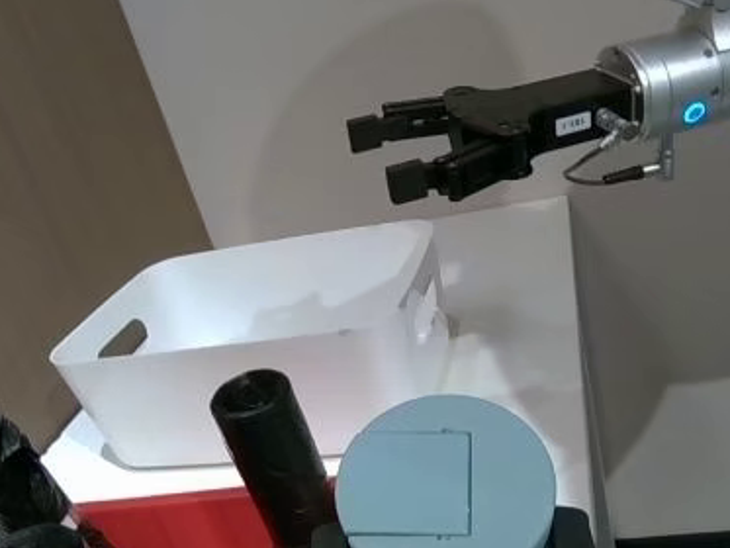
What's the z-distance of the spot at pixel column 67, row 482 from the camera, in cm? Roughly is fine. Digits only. 67
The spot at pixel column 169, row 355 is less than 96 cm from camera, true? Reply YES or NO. YES
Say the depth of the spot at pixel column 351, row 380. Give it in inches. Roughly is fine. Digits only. 22
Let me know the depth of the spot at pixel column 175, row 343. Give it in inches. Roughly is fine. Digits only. 31
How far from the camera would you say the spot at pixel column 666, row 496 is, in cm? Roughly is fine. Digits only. 117
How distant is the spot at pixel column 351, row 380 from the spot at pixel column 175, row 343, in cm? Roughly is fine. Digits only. 28
